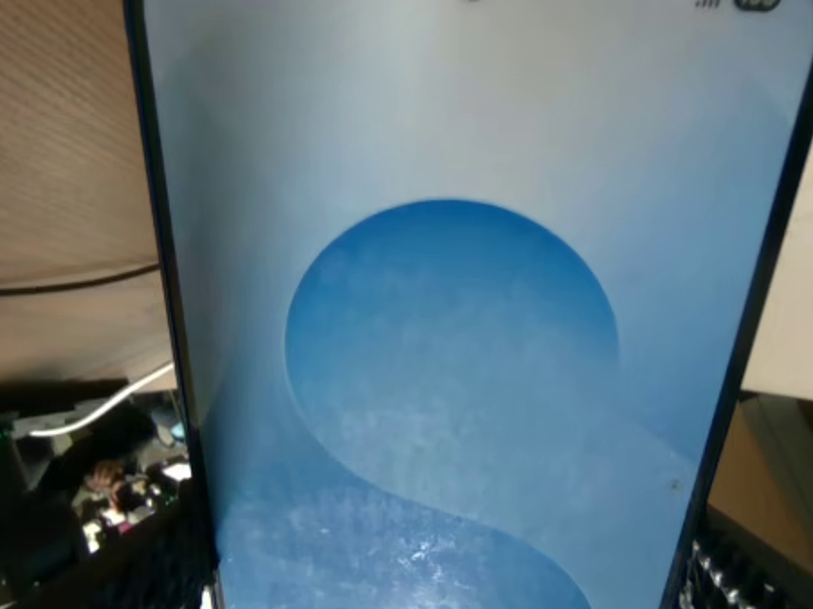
(1) How far do I need to slide sideways to line up with the phone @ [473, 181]? Report lengths in mm. No need to be exact.
Solution: right by 4
